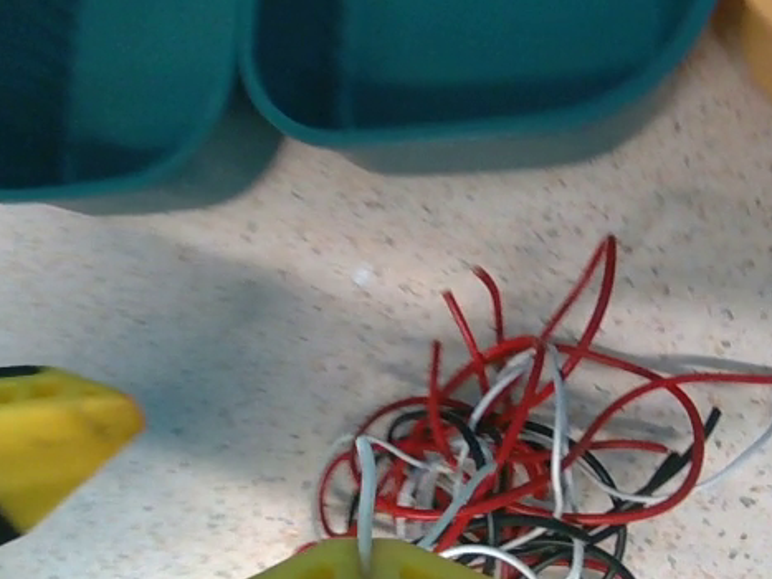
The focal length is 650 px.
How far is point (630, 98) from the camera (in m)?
0.189
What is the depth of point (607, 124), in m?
0.211
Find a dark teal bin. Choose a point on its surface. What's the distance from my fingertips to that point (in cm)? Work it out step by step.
Where the fingertips would meet: pixel (369, 574), depth ≈ 9.3 cm
Dark teal bin: pixel (443, 50), depth ≈ 28.4 cm
Forward = object depth − fingertip depth = 28.4 − 9.3 = 19.1 cm
Right of the fingertips ≈ 3.6 cm
Down from the fingertips ≈ -15.9 cm
Distance = √(forward² + right² + down²) = √(19.1² + 3.6² + (-15.9)²) = 25.1 cm
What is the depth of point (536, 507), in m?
0.229
